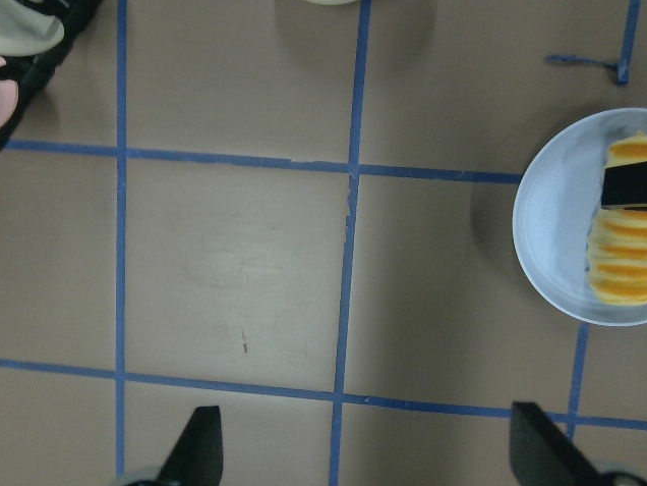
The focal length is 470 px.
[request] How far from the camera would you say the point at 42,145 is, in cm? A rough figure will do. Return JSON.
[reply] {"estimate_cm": 50}
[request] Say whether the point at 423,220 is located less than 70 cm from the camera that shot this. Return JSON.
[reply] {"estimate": true}
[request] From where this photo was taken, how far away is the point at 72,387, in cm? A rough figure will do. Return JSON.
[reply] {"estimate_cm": 54}
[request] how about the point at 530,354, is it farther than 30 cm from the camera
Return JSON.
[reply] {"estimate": true}
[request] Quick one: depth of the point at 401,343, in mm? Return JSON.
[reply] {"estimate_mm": 492}
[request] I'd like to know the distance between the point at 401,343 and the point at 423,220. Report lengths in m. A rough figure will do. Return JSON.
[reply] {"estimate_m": 0.13}
